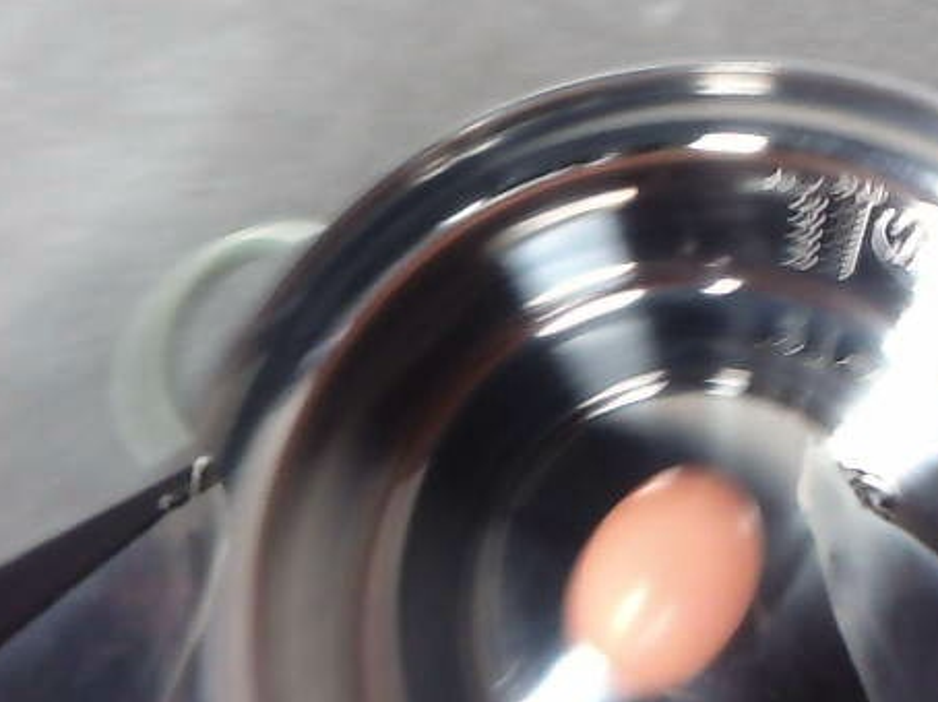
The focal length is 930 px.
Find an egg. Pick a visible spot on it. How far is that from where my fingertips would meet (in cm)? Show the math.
Where the fingertips would meet: at (522, 484), depth ≈ 13.4 cm
Egg: at (666, 572), depth ≈ 23.1 cm
Ahead = object depth − fingertip depth = 23.1 − 13.4 = 9.7 cm
Right of the fingertips ≈ 3.6 cm
Down from the fingertips ≈ 4.1 cm
Distance = √(ahead² + right² + down²) = √(9.7² + 3.6² + 4.1²) = 11.1 cm
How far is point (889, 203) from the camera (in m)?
0.228
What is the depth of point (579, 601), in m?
0.240
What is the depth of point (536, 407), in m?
0.300
